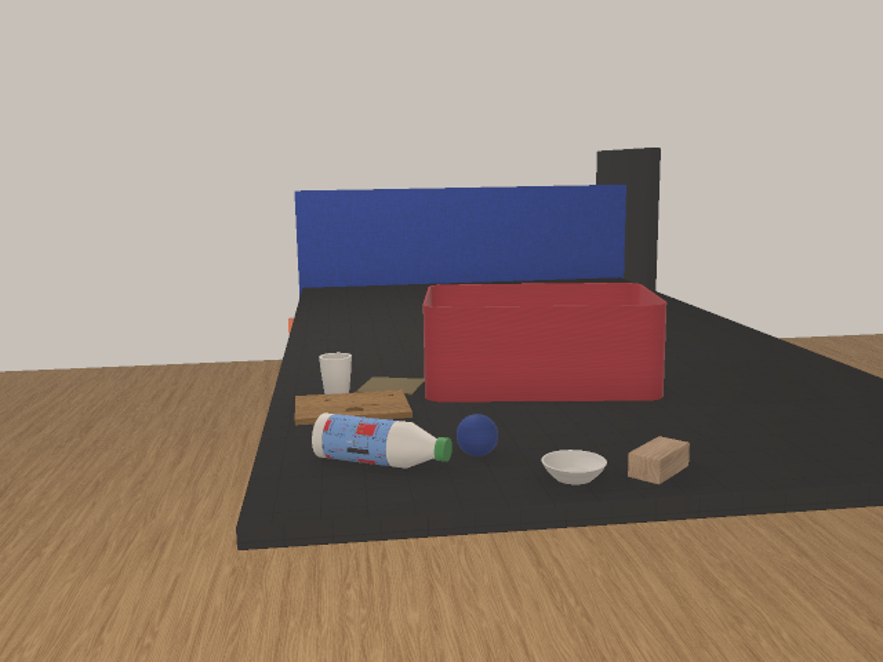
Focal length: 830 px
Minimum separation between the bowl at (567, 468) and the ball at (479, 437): 3.0 inches
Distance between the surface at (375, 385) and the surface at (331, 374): 4.3 inches
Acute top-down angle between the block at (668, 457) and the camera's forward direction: 41 deg
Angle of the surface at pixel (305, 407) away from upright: 90 deg
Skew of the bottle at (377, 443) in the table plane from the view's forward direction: 68 deg
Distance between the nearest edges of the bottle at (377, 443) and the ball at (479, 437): 1.2 inches
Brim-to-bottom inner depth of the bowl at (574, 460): 0.7 inches
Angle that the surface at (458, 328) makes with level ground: 90 deg
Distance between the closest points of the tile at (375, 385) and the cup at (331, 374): 0.5 inches
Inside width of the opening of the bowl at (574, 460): 3.0 inches
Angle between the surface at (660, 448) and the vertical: 90 deg
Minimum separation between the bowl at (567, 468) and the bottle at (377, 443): 4.6 inches
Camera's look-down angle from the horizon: 11 deg
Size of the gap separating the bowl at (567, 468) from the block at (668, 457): 1.1 inches
